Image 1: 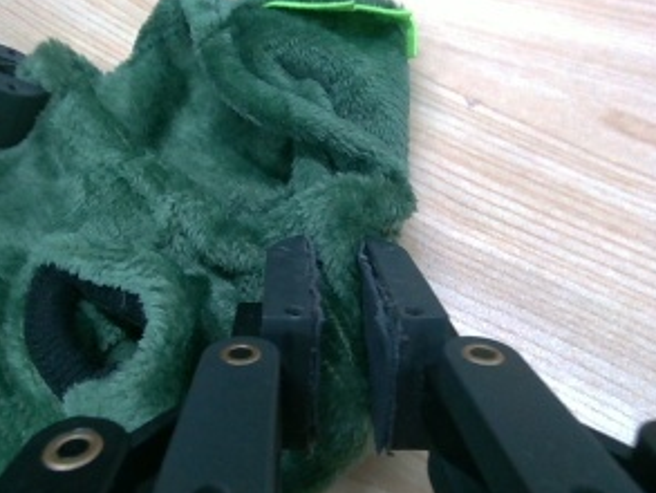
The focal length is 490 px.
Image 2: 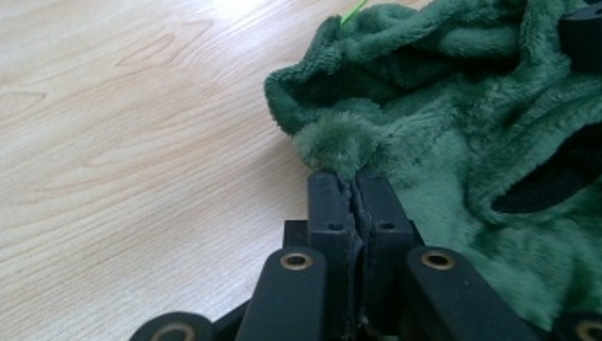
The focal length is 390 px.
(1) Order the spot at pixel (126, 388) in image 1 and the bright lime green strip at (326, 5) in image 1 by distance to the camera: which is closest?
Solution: spot at pixel (126, 388) in image 1
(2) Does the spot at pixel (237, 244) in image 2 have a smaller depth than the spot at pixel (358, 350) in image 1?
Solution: No.
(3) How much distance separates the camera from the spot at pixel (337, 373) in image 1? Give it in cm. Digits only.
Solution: 8.8
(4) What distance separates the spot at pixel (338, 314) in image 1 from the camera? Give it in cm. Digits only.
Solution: 9.2
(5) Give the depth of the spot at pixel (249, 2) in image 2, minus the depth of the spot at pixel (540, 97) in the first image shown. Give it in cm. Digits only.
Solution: 10.1
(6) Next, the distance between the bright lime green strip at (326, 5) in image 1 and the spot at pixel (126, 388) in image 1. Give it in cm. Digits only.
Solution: 10.4
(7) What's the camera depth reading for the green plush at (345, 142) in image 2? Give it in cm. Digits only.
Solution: 10.5
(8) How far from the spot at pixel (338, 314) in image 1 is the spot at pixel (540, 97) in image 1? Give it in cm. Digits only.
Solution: 9.6
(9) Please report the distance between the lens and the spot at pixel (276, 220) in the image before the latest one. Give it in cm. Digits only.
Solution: 10.3
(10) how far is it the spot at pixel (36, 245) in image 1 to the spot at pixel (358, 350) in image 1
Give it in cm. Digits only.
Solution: 7.2
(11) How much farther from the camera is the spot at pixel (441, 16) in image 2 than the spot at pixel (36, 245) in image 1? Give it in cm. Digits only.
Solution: 3.2
